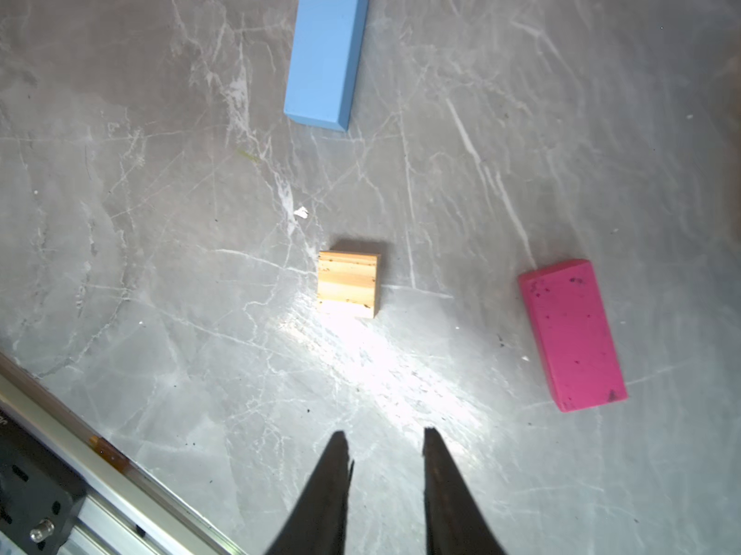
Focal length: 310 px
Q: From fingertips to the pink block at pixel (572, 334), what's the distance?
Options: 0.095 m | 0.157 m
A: 0.095 m
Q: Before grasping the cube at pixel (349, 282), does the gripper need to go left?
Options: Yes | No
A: Yes
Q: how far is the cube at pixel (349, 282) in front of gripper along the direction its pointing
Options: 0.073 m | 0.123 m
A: 0.073 m
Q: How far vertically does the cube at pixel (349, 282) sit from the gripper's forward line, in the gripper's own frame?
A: up by 0.014 m
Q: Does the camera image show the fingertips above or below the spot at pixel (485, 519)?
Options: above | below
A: above
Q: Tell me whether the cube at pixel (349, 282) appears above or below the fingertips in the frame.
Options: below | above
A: above
